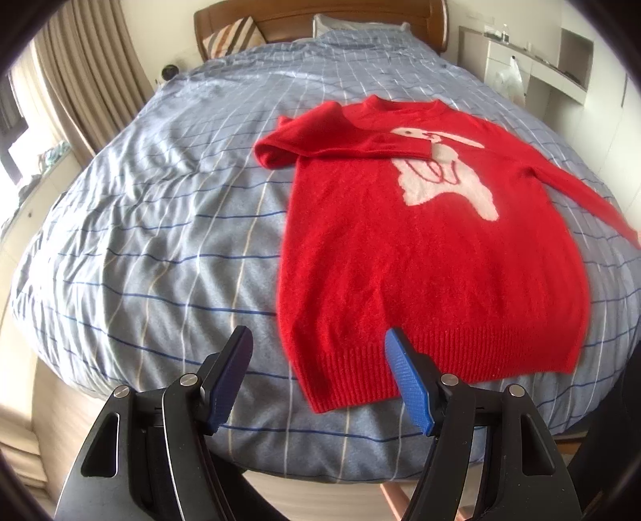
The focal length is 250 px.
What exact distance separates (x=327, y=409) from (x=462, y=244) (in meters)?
0.18

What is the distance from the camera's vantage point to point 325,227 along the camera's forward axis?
0.701 feet

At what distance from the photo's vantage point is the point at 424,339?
0.16 m

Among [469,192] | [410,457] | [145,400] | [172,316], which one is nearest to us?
[145,400]

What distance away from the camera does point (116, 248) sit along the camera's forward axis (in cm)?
24.5

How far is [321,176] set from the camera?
0.26m

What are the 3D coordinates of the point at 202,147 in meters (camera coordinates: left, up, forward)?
(0.199, 0.208, 0.363)

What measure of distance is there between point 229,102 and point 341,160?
0.46 metres

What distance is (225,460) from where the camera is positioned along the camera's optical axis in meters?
0.16

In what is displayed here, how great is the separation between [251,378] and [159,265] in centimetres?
15.3

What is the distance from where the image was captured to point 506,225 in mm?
195

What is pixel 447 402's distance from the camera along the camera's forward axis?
65 mm

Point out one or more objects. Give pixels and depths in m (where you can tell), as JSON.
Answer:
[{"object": "blue checked bed cover", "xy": [160, 224], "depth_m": 0.265}, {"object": "wooden headboard", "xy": [320, 15]}, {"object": "small red sweater", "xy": [424, 249], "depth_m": 0.192}]

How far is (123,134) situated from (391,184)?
2.783 feet

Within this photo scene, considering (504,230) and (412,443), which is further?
(504,230)

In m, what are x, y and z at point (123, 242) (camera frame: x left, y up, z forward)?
(0.256, 0.032, 0.254)

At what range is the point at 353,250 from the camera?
0.20m
